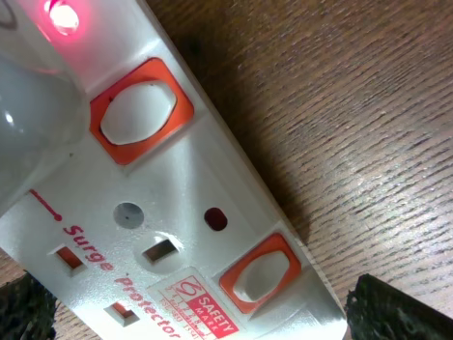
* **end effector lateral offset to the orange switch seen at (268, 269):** right: 17 mm
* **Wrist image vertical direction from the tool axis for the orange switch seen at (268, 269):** up
